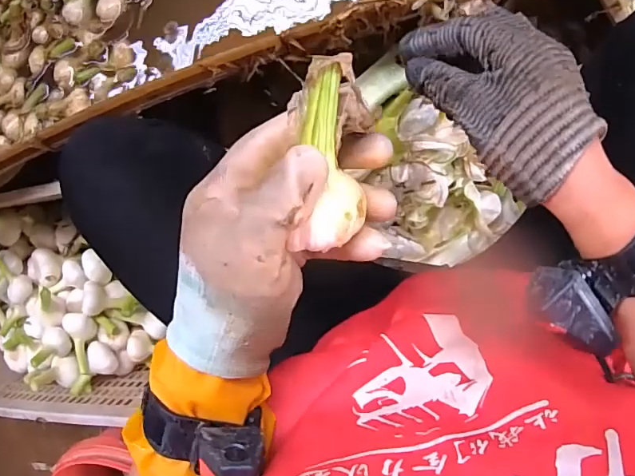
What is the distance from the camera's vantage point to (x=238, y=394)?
26.5cm

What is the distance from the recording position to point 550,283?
0.812 ft

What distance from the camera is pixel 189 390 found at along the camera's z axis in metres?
0.250

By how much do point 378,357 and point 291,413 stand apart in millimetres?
66

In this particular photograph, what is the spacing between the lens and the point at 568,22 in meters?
0.734

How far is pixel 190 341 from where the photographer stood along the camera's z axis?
0.243 metres

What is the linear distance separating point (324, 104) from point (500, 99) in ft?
0.307

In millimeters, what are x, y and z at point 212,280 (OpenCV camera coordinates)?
(-50, 20, 231)

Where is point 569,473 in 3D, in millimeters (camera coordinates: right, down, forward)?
(106, 108, 179)

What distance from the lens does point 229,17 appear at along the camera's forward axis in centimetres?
59.0

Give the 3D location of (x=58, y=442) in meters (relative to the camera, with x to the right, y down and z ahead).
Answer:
(-0.600, 0.476, 0.945)

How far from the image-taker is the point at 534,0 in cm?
72.6

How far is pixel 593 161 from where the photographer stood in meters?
0.233

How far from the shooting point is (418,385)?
285 mm
